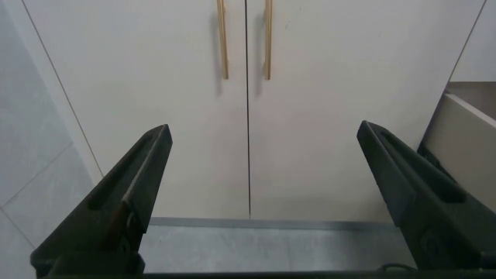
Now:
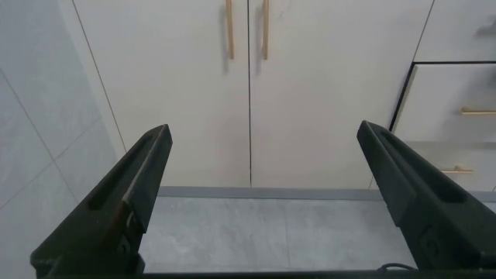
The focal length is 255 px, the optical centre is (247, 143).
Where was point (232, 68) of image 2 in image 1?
[227, 89]
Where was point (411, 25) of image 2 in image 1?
[452, 39]
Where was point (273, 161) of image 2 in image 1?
[276, 192]
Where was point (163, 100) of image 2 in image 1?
[145, 125]
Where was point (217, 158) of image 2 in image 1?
[210, 188]
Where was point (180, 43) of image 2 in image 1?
[162, 58]
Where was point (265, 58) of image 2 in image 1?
[267, 78]
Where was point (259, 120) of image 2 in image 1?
[259, 148]
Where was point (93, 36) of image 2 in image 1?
[55, 50]
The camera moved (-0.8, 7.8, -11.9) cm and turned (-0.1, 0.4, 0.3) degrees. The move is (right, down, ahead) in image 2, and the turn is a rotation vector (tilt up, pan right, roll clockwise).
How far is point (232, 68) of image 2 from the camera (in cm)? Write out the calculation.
Same point in image 1: (227, 89)
Lens distortion: small
Without the rotation = (227, 89) rotated by (0.1, -0.4, -0.3) degrees = (225, 89)
Parallax in y = 89 − 68 = 21 px
Pixels from centre = 89 − 143 = -54 px
Depth = (focal length × move down − pixels from centre × move ahead) ÷ parallax = (255 × 7.8 − (-54) × (-11.9)) ÷ 21 = (1989 − 642.6) ÷ 21 = 1346.4 ÷ 21 = 64.1 cm
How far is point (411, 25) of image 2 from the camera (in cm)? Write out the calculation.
Same point in image 1: (452, 39)
Lens distortion: small
Without the rotation = (452, 39) rotated by (0.1, -0.4, -0.3) degrees = (449, 38)
Parallax in x = 449 − 411 = 38 px
Pixels from centre = 449 − 247 = 202 px
Depth = (focal length × move right − pixels from centre × move ahead) ÷ parallax = (255 × (-0.8) − 202 × (-11.9)) ÷ 38 = (-204 − (-2403.8)) ÷ 38 = 2199.8 ÷ 38 = 57.9 cm
